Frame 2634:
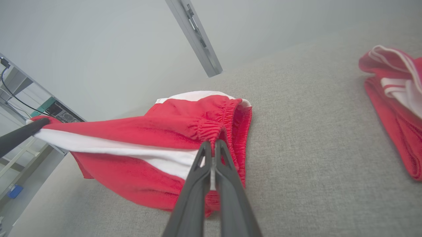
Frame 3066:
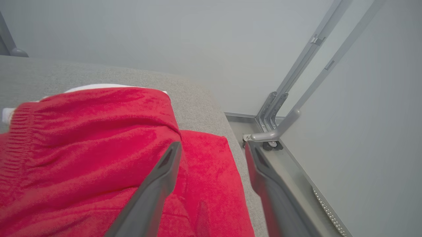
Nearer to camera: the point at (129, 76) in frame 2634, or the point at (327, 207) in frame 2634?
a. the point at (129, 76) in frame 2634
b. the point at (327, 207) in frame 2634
b. the point at (327, 207) in frame 2634
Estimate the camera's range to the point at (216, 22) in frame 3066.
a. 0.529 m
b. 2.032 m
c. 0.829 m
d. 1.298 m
a. 0.529 m
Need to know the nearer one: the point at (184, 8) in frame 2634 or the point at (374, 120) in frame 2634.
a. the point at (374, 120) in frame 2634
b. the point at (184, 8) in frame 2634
a. the point at (374, 120) in frame 2634
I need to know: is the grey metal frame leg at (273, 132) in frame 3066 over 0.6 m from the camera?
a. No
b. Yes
b. Yes
